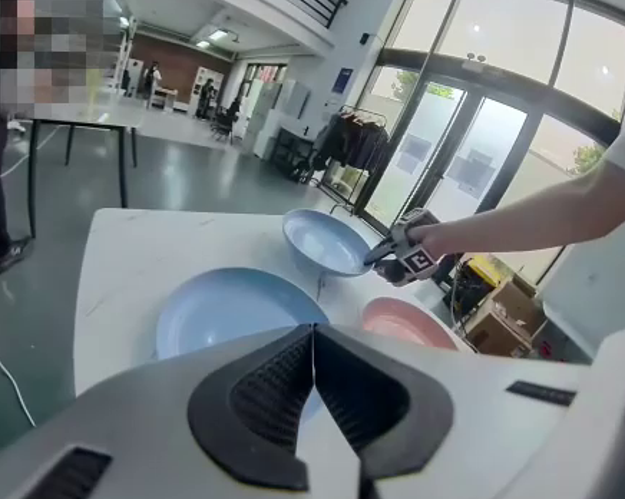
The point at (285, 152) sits 386.9cm from the camera.
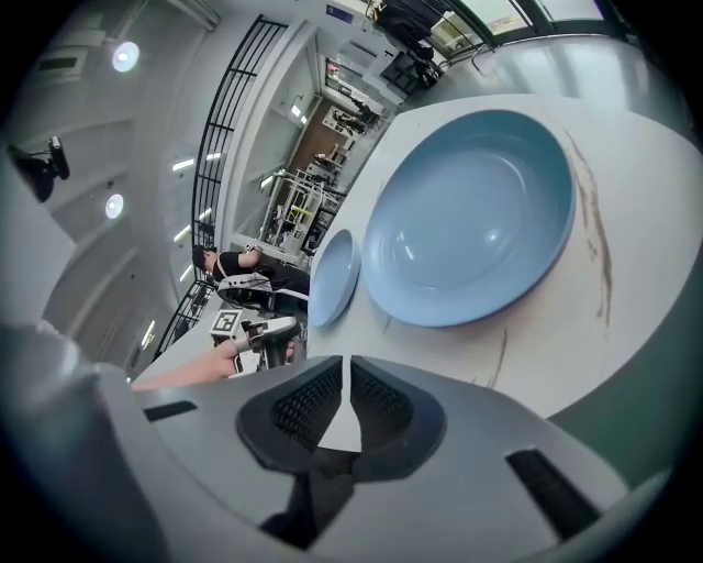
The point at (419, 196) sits 22.6cm from the camera.
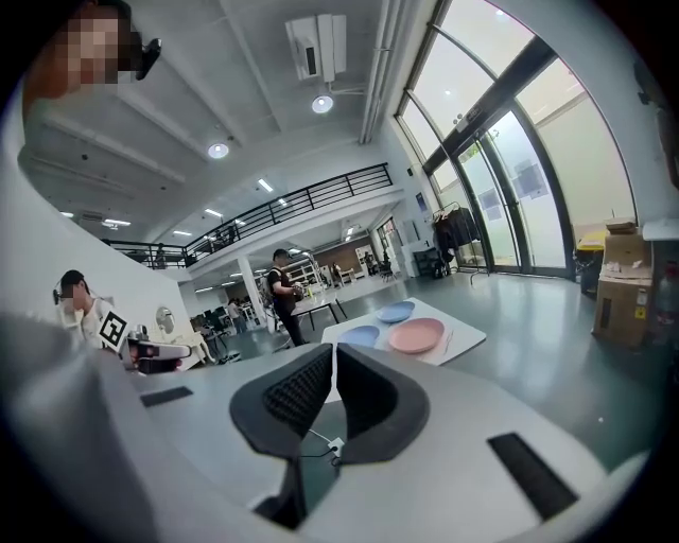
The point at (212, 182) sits 450.6cm from the camera.
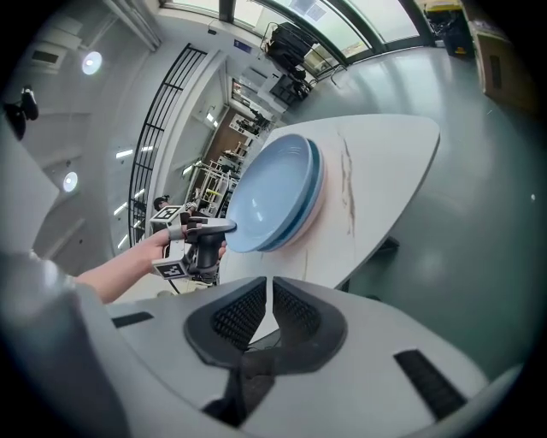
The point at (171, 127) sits 257.0cm from the camera.
